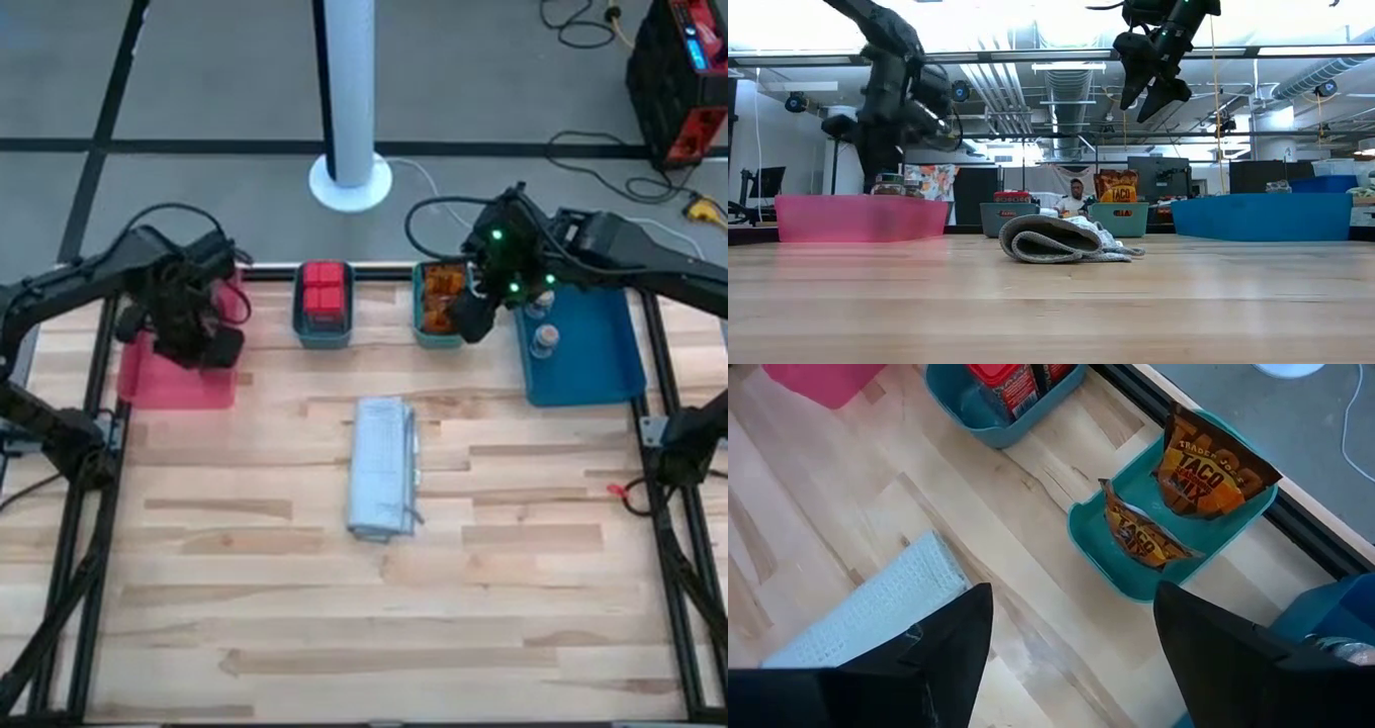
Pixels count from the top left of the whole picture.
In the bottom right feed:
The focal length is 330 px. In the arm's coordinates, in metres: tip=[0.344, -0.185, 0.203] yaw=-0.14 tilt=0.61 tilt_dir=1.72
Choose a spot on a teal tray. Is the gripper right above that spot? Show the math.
Teal tray: at (1107, 556)
Where the gripper would land: (1104, 612)
Error right in the image ≈ 0.005 m
Error up in the image ≈ 0.052 m
Image right, in the arm's axes = (cos(yaw), sin(yaw)) = (cos(-0.14), sin(-0.14)) = (0.990, -0.140)
Image up, in the arm's axes = (-sin(yaw), cos(yaw)) = (0.140, 0.990)
Move = error right * image right + error up * image up = 0.005 * (0.990, -0.140) + 0.052 * (0.140, 0.990) = (0.012, 0.051) m
Target = tip + move = (0.344, -0.185) + (0.012, 0.051) = (0.356, -0.134) m
Length of the move = sqrt(0.012^2 + 0.051^2) = 0.052 m
Lined up (within 0.02 m)? 0.052 >= 0.02, so no
